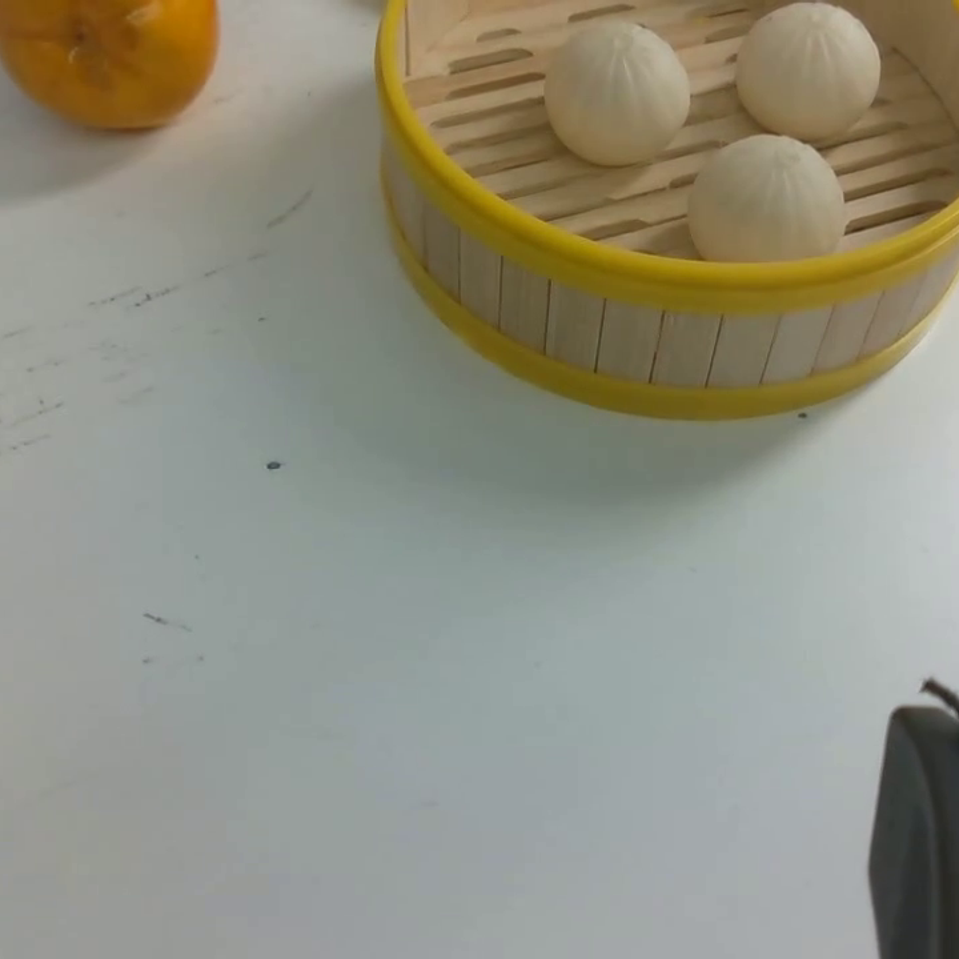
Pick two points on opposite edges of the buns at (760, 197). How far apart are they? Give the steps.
True size ≈ 5.0 cm
Endpoints: (688, 201), (842, 194)
Size in pixels = √((842 - 688)² + (201 - 194)²) = 154 px
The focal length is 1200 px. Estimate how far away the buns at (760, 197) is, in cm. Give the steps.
Depth = focal length · true size / size in pixels = 1200 · 5.0 / 154 = 39.0 cm
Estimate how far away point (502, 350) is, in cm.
41.2
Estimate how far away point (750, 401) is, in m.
0.406
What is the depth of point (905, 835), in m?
0.105
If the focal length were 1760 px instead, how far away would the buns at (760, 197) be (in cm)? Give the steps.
Depth = focal length · true size / size in pixels = 1760 · 5.0 / 154 = 57.1 cm
